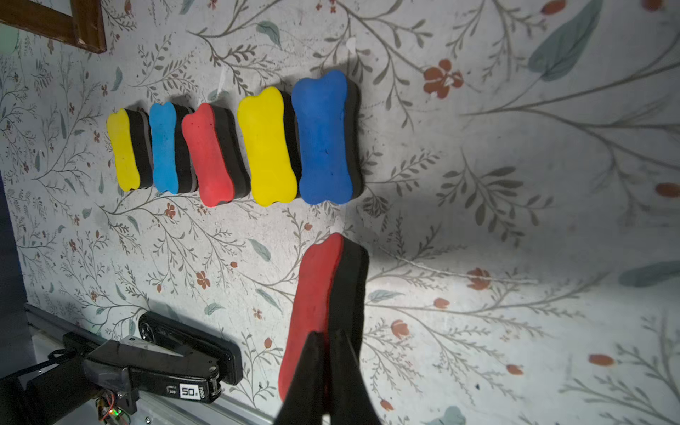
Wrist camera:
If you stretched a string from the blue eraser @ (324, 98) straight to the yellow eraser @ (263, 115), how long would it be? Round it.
5 cm
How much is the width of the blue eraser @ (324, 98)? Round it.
3 cm
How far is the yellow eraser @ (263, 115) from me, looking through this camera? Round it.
16 cm
